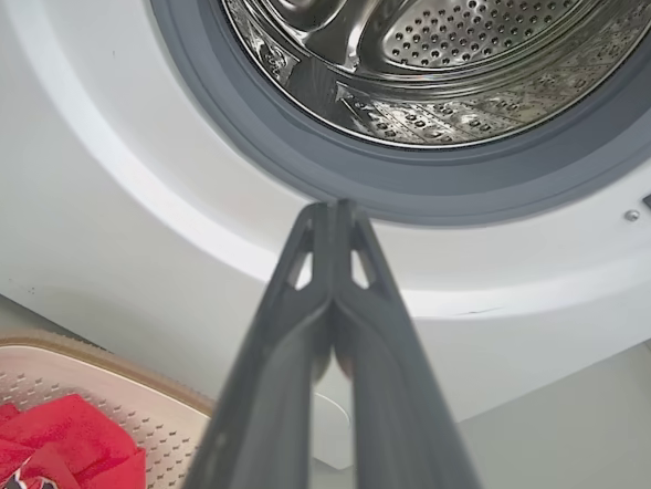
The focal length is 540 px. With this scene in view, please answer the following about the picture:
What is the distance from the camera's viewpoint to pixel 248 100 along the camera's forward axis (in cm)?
35.6

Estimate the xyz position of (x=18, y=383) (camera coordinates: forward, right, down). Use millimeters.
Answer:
(410, -224, 101)

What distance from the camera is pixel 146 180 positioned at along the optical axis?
0.393 metres

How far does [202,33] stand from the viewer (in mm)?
318

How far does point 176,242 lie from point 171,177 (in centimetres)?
5.1

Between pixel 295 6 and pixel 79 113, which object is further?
pixel 295 6

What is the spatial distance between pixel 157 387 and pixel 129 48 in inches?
9.89

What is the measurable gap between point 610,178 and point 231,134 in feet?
0.822

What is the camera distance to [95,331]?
0.520 metres

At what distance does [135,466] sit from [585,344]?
35.8cm

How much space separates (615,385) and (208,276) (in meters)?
1.132

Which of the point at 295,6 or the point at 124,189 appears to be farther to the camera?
the point at 295,6

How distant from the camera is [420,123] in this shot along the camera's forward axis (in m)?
0.684

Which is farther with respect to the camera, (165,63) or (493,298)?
(493,298)

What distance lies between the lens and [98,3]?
0.314 metres

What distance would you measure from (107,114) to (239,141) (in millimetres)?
91

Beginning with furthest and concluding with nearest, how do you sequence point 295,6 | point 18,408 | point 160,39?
point 295,6 → point 18,408 → point 160,39

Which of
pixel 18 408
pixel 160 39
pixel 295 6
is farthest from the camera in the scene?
pixel 295 6

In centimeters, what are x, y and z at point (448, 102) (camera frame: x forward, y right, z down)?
(70.4, 16.3, -18.9)

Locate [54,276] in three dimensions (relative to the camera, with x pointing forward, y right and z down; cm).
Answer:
(47.1, -23.0, 2.6)

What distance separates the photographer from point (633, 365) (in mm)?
1371

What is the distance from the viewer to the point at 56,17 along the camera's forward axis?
1.057ft

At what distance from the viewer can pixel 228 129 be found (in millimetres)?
361
